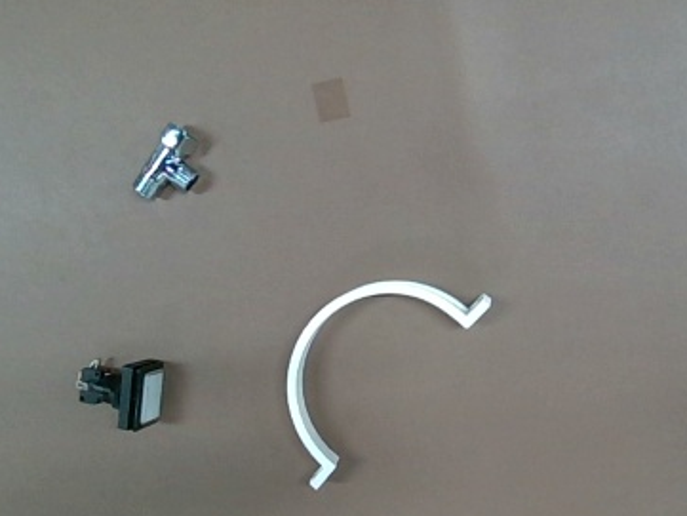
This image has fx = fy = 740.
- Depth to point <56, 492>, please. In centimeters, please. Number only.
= 61.8
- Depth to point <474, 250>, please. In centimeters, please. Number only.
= 55.9
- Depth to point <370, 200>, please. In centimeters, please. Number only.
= 56.9
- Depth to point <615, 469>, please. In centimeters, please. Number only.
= 55.3
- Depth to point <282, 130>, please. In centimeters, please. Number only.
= 57.5
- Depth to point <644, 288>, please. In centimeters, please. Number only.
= 54.3
